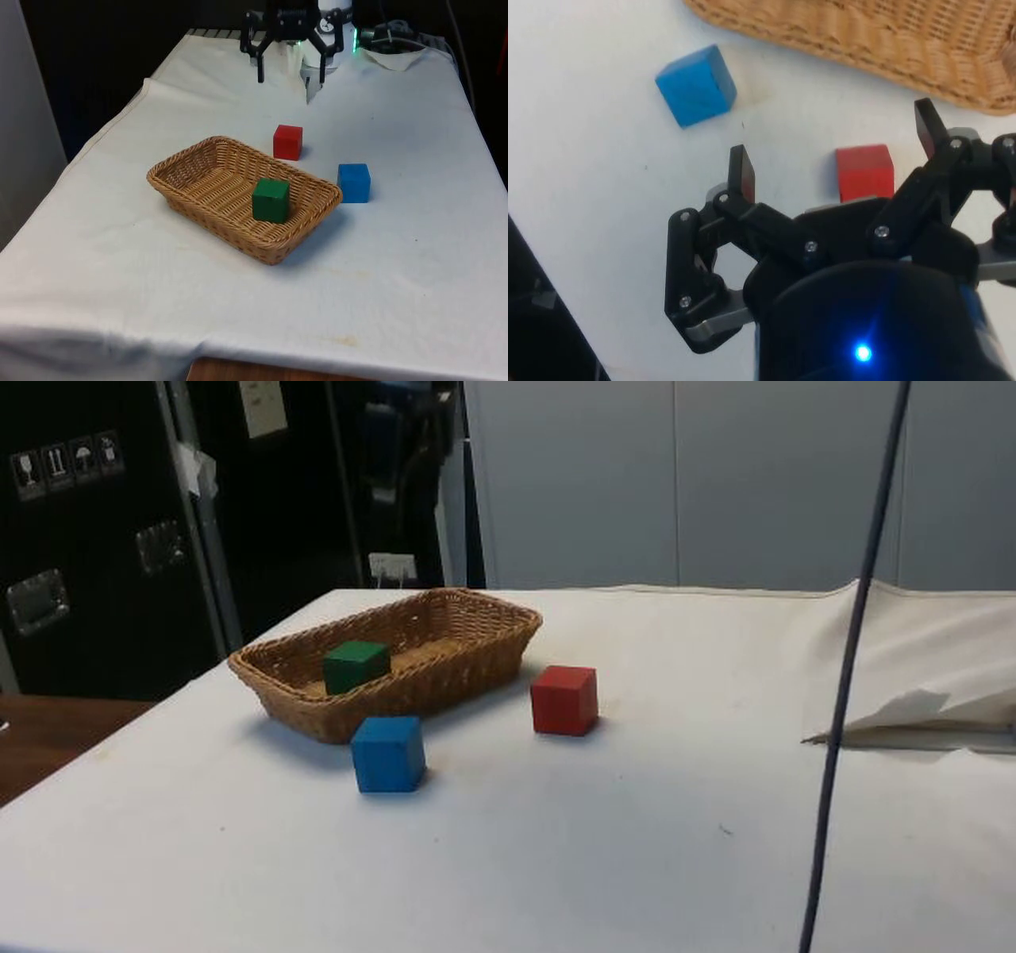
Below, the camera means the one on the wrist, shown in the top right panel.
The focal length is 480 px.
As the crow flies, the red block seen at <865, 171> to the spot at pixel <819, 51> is 11.8 centimeters.
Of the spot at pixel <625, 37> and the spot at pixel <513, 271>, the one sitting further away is the spot at pixel <513, 271>.
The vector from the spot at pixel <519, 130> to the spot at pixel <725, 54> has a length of 22.6 centimeters.
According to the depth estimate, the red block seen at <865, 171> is 43.0 centimeters from the camera.
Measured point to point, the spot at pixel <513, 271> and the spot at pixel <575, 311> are 121.7 centimeters apart.
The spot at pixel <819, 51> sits 36.9 centimeters from the camera.
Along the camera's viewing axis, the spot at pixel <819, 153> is 47.8 centimeters out.
